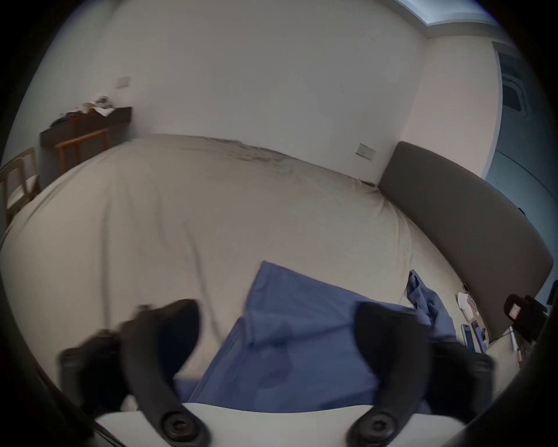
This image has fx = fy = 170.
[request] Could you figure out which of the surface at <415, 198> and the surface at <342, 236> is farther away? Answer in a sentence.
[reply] Looking at the surface at <415, 198> and the surface at <342, 236>, the one further back is the surface at <415, 198>.
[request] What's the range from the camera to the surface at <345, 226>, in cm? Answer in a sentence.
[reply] The distance from the camera to the surface at <345, 226> comes out to 51.8cm.
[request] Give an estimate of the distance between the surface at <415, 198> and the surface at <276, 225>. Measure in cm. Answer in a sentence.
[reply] Taking depth into account, the surface at <415, 198> and the surface at <276, 225> are 107.0cm apart.
